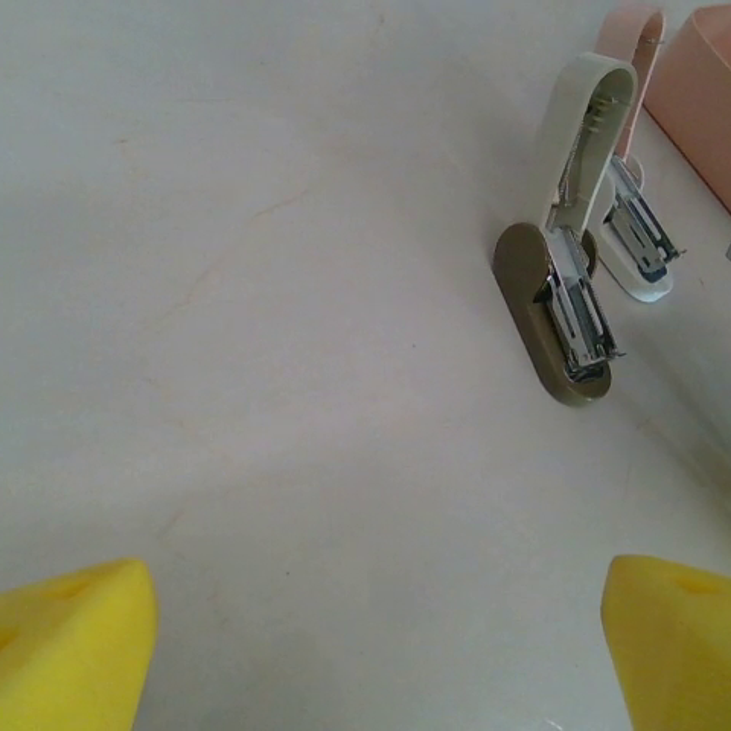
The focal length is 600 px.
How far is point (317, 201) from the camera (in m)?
0.201
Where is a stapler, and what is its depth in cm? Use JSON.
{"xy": [542, 255], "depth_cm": 20.2}
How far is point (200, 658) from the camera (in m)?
0.129
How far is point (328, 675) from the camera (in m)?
0.139
